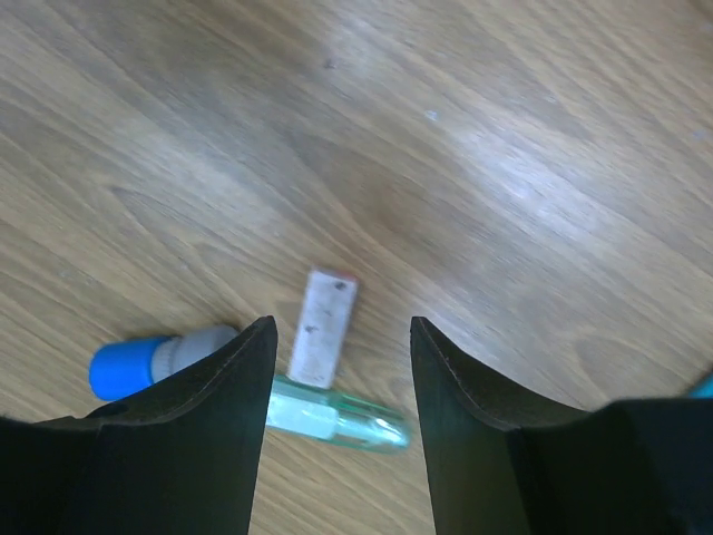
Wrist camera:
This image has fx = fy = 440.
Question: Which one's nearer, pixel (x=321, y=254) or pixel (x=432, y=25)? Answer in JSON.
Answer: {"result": "pixel (x=432, y=25)"}

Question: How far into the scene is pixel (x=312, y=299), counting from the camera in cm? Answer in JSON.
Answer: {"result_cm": 19.1}

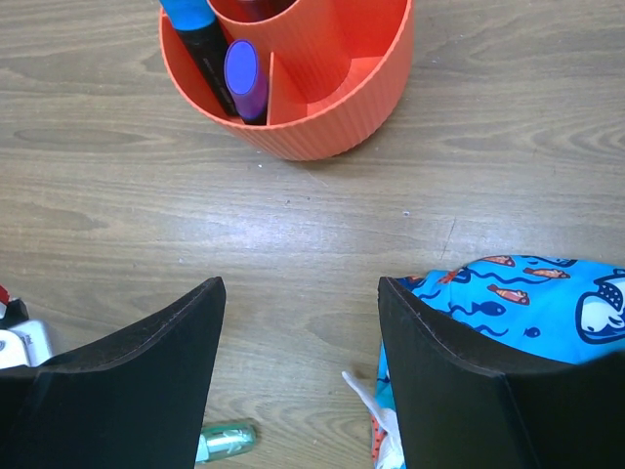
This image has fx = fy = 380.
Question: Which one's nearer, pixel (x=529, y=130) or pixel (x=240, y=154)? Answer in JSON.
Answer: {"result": "pixel (x=529, y=130)"}

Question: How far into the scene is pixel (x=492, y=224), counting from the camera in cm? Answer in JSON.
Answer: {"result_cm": 26.1}

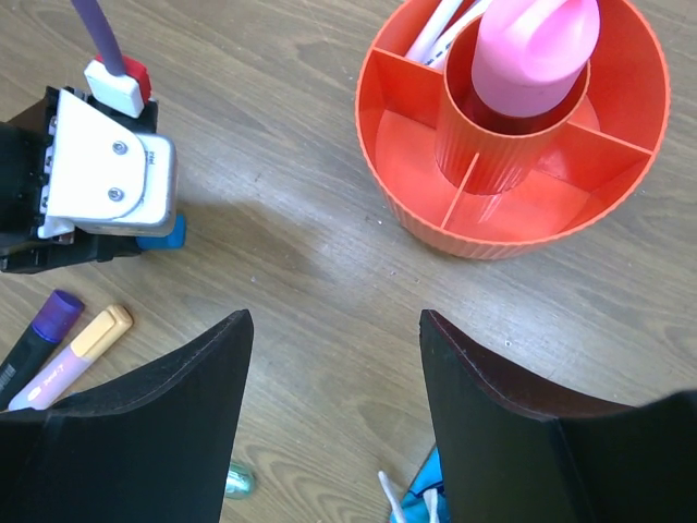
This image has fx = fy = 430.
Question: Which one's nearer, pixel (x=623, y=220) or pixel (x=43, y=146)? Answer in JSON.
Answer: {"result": "pixel (x=43, y=146)"}

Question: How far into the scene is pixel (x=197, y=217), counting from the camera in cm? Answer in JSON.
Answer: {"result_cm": 33.3}

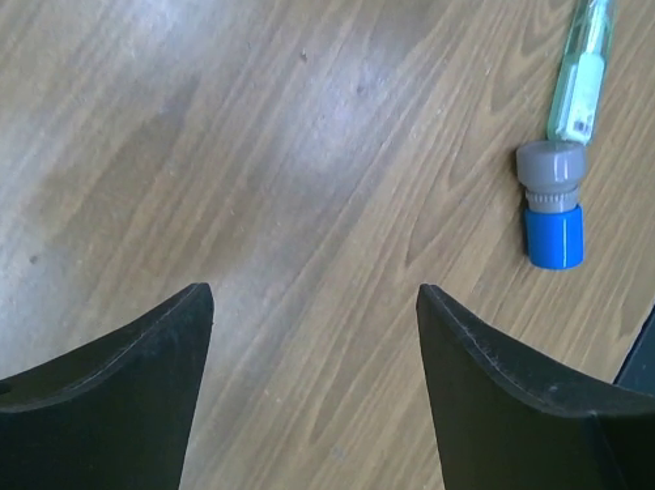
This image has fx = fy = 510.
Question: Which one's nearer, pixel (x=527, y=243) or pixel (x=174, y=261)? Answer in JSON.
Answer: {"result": "pixel (x=174, y=261)"}

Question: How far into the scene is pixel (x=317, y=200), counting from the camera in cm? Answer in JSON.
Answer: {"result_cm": 23.2}

